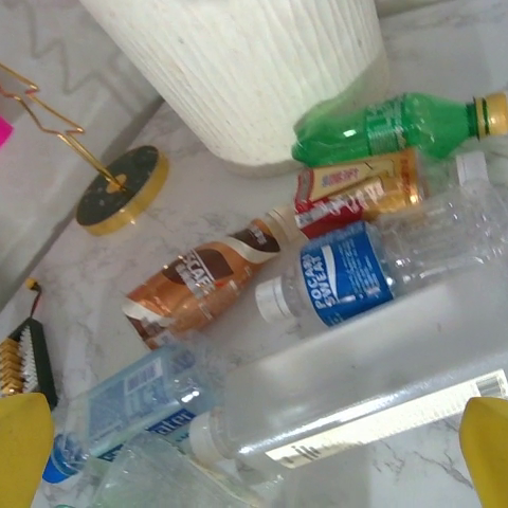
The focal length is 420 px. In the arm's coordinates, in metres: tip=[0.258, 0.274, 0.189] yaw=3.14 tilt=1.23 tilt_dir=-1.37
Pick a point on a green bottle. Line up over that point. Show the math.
Green bottle: at (431, 124)
Going straight down, the gripper lands: below the picture
Offset right in the picture ≈ 0.080 m
Offset up in the picture ≈ 0.242 m
Picture right, in the arm's axes = (cos(yaw), sin(yaw)) = (cos(3.14), sin(3.14)) = (-1.000, 0.002)
Picture up, in the arm's axes = (-sin(yaw), cos(yaw)) = (-0.002, -1.000)
Move = offset right * picture right + offset up * picture up = 0.080 * (-1.000, 0.002) + 0.242 * (-0.002, -1.000) = (-0.080, -0.242) m
Goal = tip + move = (0.258, 0.274) + (-0.080, -0.242) = (0.178, 0.032) m
Length of the move = sqrt((-0.080)^2 + (-0.242)^2) = 0.255 m
Already lined up (within 0.02 m)? 0.255 >= 0.02, so no
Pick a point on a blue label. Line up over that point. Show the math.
Blue label: at (344, 279)
Going straight down, the gripper lands: below the picture
Offset right in the picture ≈ -0.003 m
Offset up in the picture ≈ 0.124 m
Picture right, in the arm's axes = (cos(yaw), sin(yaw)) = (cos(3.14), sin(3.14)) = (-1.000, 0.002)
Picture up, in the arm's axes = (-sin(yaw), cos(yaw)) = (-0.002, -1.000)
Move = offset right * picture right + offset up * picture up = -0.003 * (-1.000, 0.002) + 0.124 * (-0.002, -1.000) = (0.003, -0.124) m
Goal = tip + move = (0.258, 0.274) + (0.003, -0.124) = (0.261, 0.150) m
Length of the move = sqrt(0.003^2 + (-0.124)^2) = 0.124 m
Already lined up (within 0.02 m)? 0.124 >= 0.02, so no
